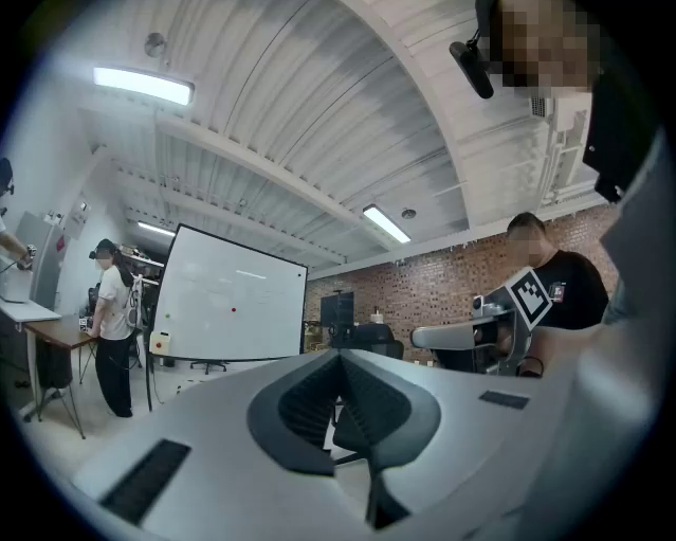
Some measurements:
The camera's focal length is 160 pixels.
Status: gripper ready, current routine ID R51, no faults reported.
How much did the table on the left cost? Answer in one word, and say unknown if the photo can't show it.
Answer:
Unknown
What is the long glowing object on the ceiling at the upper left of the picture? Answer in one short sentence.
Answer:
It is a ceiling light.
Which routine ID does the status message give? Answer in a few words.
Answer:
Routine ID R51
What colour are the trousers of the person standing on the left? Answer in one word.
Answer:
Black
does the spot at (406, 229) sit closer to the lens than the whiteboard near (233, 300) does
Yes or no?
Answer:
no
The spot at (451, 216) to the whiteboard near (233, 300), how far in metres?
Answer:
4.2
